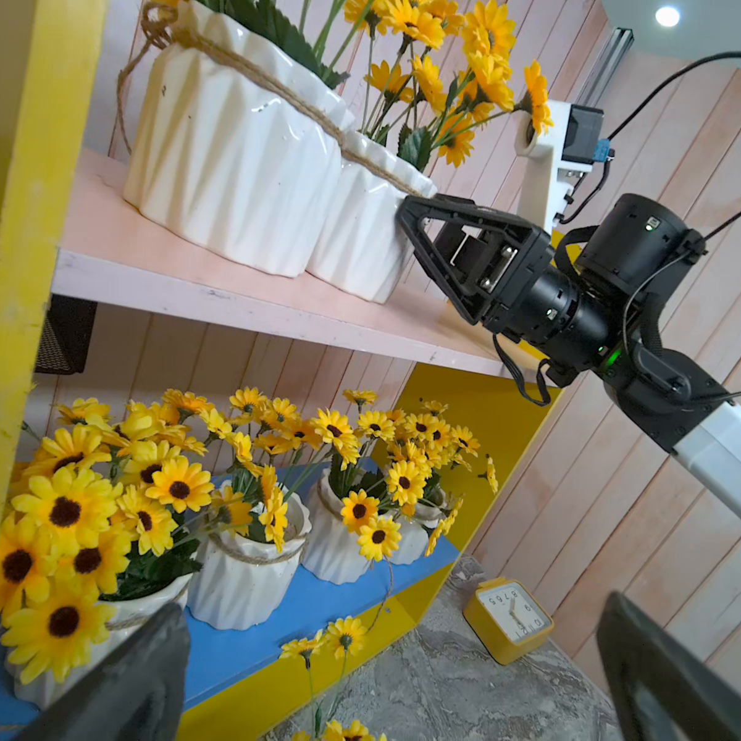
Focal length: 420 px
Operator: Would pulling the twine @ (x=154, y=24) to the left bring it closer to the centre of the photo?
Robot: no
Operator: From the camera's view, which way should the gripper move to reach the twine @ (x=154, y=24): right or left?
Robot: left
